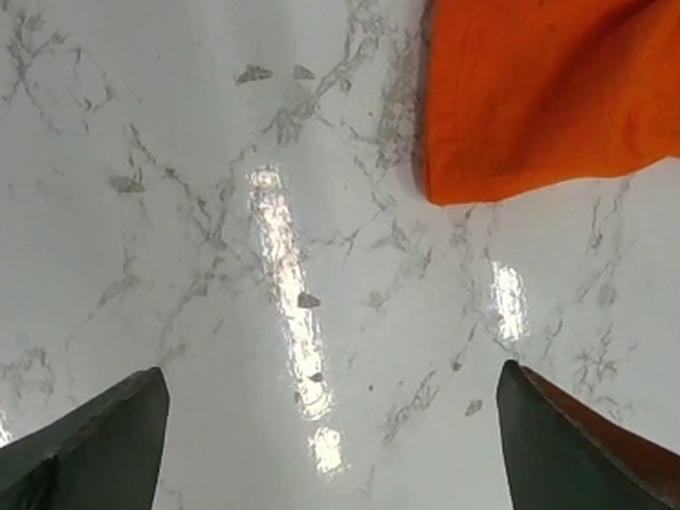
the cloth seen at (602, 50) lateral side relative to the gripper ... Right
fingertips to the cloth along approach axis ... 198 millimeters
